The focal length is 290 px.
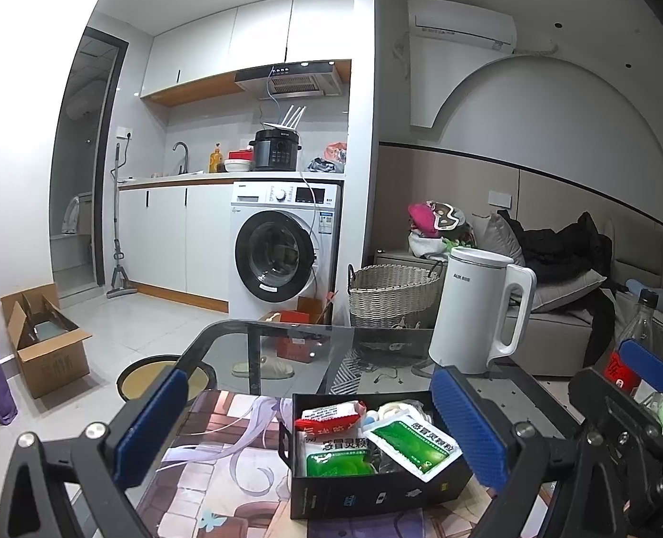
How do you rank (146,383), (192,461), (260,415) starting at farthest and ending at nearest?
(146,383) > (260,415) > (192,461)

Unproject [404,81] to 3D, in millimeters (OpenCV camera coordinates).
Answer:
(541, -1340, 1726)

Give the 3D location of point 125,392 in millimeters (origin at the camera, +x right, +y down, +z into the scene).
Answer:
(-481, 288, 517)

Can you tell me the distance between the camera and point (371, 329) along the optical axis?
2.230 ft

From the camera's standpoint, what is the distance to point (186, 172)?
7.197 ft

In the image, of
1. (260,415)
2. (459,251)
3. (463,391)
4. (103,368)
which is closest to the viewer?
(463,391)

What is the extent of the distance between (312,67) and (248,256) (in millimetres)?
1257

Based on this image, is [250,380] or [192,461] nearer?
[192,461]

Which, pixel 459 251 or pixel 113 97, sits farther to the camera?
pixel 113 97

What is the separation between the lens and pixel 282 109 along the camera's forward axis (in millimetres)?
1967

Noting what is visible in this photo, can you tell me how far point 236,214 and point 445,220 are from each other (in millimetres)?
1188

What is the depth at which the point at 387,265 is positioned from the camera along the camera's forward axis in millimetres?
1534

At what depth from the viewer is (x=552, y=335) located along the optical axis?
1.123m

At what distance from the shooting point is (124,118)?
1.692 metres

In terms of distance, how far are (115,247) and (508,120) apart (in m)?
3.130

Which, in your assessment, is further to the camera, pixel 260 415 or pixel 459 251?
pixel 459 251

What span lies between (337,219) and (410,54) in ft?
4.757

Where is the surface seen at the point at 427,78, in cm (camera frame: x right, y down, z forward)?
(69.4, -134.2, 165.7)

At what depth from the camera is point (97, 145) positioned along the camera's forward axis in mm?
1545

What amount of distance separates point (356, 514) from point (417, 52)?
93.51 inches

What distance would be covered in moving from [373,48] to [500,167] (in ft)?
3.780

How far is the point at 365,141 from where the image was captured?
1.373m

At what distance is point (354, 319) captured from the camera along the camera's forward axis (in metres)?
1.310
